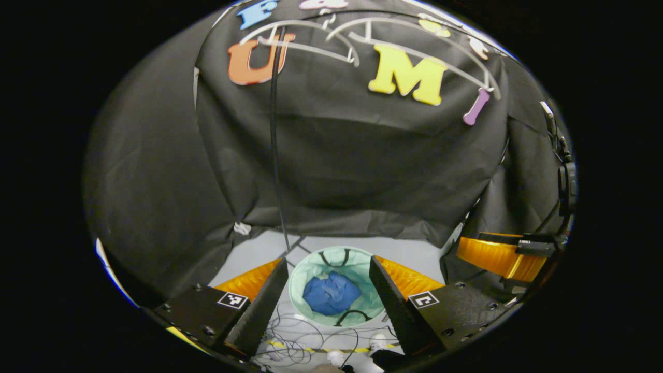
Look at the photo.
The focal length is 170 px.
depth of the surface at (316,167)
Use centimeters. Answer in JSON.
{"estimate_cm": 73.2}
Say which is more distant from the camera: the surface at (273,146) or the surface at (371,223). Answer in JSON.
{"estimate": "surface at (371,223)"}
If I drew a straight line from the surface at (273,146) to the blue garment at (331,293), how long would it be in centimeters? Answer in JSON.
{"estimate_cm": 53.4}
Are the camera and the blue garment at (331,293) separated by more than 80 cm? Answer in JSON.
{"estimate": false}
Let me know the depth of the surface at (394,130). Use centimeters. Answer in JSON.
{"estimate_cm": 57.3}
